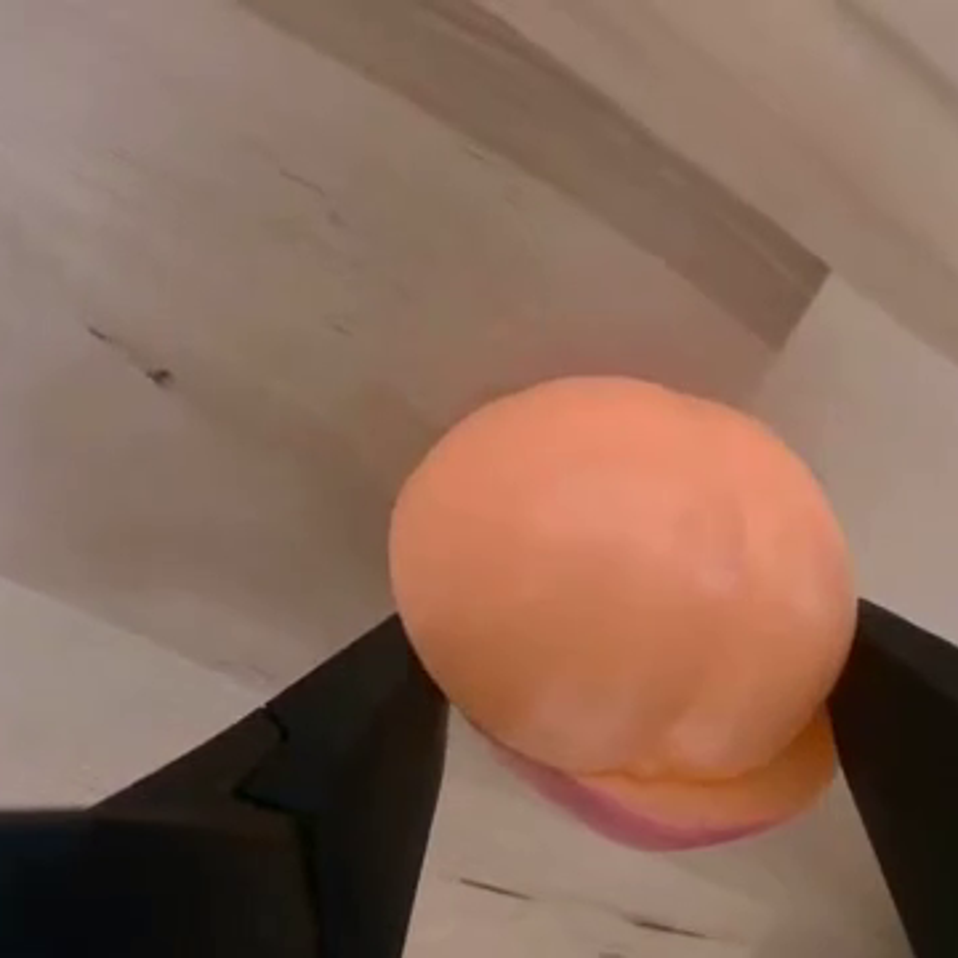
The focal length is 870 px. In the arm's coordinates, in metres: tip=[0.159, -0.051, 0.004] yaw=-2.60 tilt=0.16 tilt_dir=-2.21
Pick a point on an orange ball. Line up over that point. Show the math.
Orange ball: at (621, 557)
Spot straight below the gripper: (655, 634)
Offset right in the image: about -0.010 m
Offset up in the image: about 0.021 m
Image right, in the arm's axes = (cos(yaw), sin(yaw)) = (cos(-2.60), sin(-2.60)) = (-0.857, -0.516)
Image up, in the arm's axes = (-sin(yaw), cos(yaw)) = (0.516, -0.857)
Move = offset right * image right + offset up * image up = -0.010 * (-0.857, -0.516) + 0.021 * (0.516, -0.857) = (0.019, -0.013) m
New position = tip + move = (0.159, -0.051) + (0.019, -0.013) = (0.178, -0.064) m
Distance to move = sqrt(0.019^2 + (-0.013)^2) = 0.023 m
Lined up to begin with (within 0.02 m)? 0.023 >= 0.02, so no
